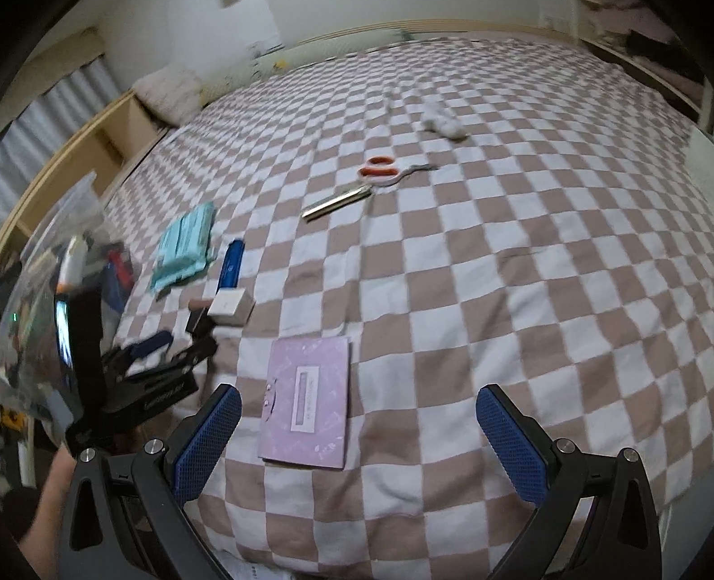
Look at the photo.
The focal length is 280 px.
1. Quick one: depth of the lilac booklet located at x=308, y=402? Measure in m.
0.179 metres.
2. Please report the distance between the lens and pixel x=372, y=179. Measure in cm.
30.9 centimetres.
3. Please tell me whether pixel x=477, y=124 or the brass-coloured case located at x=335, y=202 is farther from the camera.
Pixel x=477, y=124.
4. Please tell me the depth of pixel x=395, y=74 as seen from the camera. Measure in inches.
21.4 inches.
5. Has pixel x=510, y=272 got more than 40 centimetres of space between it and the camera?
No.
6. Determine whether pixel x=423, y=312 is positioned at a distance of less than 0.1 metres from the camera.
No.
